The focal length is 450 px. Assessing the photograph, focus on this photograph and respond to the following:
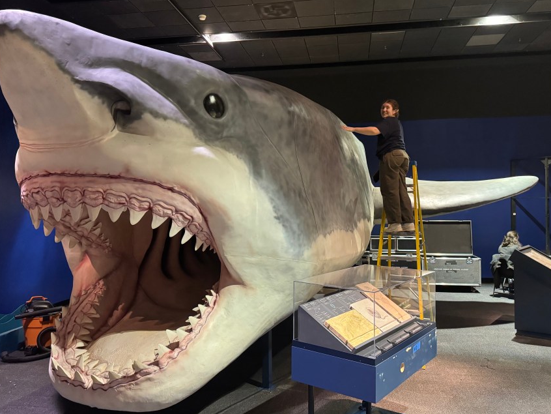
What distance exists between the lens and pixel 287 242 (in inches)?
79.0

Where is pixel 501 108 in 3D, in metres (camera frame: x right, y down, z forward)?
(4.19, -1.82, 8.14)

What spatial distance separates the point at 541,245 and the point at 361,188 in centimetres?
650

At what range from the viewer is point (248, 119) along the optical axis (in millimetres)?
2011

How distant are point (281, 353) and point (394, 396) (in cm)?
127

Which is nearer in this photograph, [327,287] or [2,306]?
[327,287]

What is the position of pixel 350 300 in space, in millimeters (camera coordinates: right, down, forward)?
(302, 378, 1809)

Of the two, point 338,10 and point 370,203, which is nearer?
point 370,203

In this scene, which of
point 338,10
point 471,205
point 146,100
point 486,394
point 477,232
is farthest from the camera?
point 477,232

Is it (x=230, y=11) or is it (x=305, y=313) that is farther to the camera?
(x=230, y=11)

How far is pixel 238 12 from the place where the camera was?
656 cm

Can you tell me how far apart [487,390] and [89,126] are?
3029mm

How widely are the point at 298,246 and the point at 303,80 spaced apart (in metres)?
7.22

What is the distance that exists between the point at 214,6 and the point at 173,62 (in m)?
5.19

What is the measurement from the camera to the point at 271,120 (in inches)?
85.2

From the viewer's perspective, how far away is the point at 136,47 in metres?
1.67

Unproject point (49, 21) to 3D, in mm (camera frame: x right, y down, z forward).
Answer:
(-764, -627, 1507)

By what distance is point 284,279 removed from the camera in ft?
6.68

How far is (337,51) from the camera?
7924 mm

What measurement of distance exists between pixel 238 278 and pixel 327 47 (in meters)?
6.76

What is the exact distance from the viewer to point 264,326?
2050 millimetres

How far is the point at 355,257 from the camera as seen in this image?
2830mm

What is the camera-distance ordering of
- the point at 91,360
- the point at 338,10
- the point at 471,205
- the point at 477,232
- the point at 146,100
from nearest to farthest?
1. the point at 146,100
2. the point at 91,360
3. the point at 471,205
4. the point at 338,10
5. the point at 477,232
